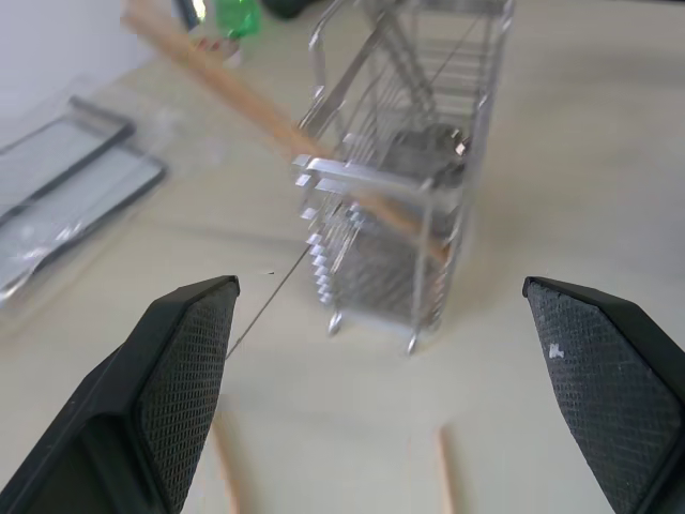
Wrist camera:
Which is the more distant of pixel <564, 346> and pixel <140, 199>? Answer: pixel <140, 199>
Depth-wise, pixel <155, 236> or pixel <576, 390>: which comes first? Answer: pixel <576, 390>
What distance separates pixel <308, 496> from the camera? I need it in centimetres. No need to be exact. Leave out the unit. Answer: 23
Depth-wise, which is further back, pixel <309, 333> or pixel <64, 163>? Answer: pixel <64, 163>
